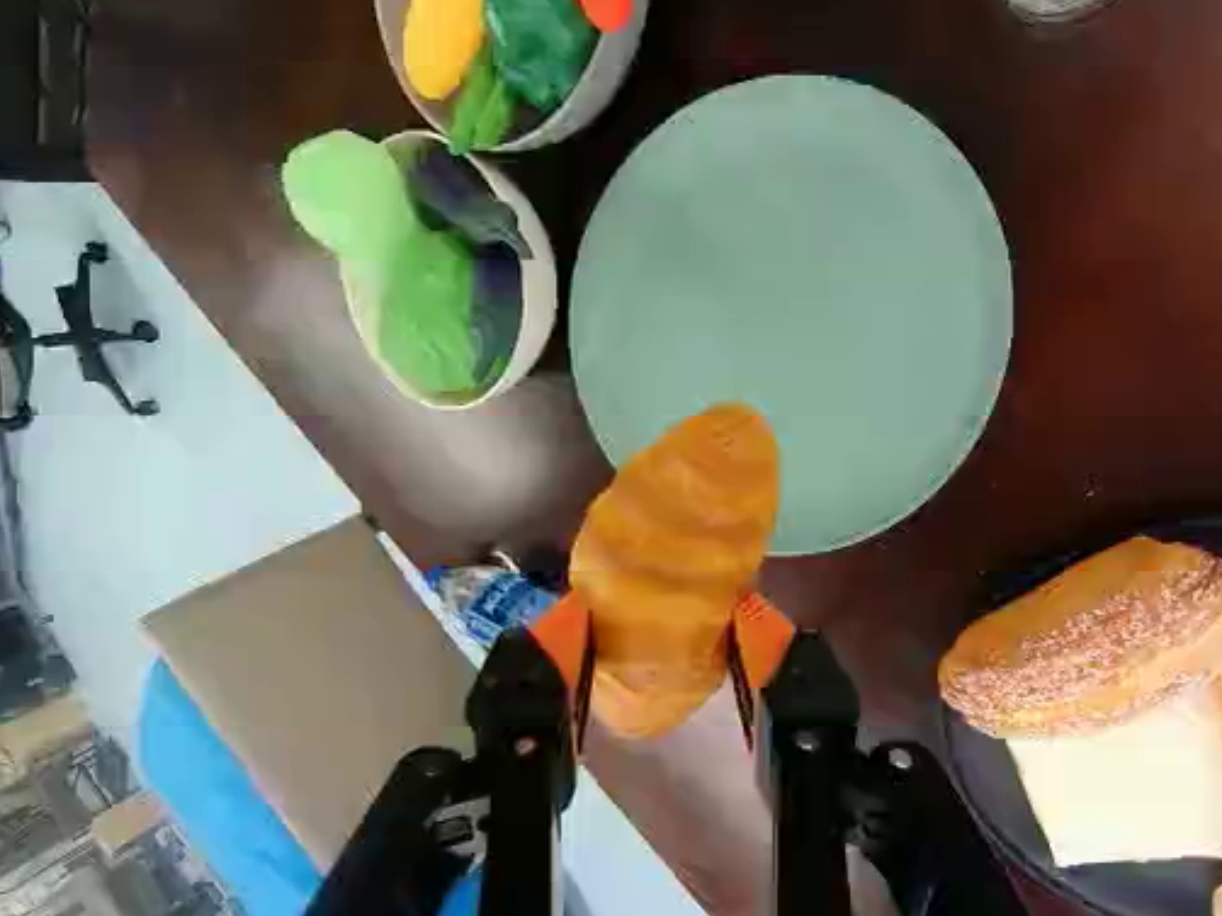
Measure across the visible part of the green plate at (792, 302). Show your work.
Actual span ≈ 24.6 cm
Endpoints: (606, 195), (988, 414)
Span in pixels = √((988 - 606)² + (414 - 195)²) = 440 px
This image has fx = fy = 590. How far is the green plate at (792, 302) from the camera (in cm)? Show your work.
Distance = focal length · actual span / span in pixels = 590 · 24.6 / 440 = 33.0 cm
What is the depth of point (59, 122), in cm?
149.6
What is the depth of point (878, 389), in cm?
32.0
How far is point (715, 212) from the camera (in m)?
0.330
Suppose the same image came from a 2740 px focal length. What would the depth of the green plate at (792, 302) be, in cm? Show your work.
Distance = focal length · actual span / span in pixels = 2740 · 24.6 / 440 = 153.2 cm
